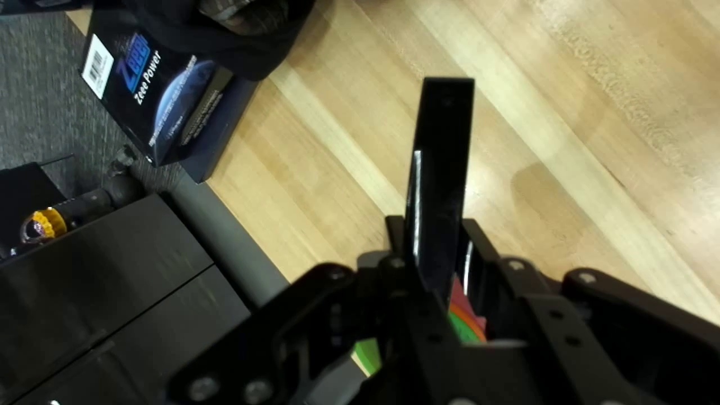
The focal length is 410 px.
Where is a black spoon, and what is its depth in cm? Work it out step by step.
Position in the image: (442, 162)
Opposite edges: (408, 187), (464, 193)
Size in the image = √((464 − 408)² + (193 − 187)²) = 56 px
Real size ≈ 2.1 cm
Depth = focal length × real size ÷ size in the image = 410 × 2.1 ÷ 56 = 15.4 cm
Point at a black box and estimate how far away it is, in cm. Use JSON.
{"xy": [152, 90], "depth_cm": 37.0}
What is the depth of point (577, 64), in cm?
24.4
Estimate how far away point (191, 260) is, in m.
2.443
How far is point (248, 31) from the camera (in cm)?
26.8
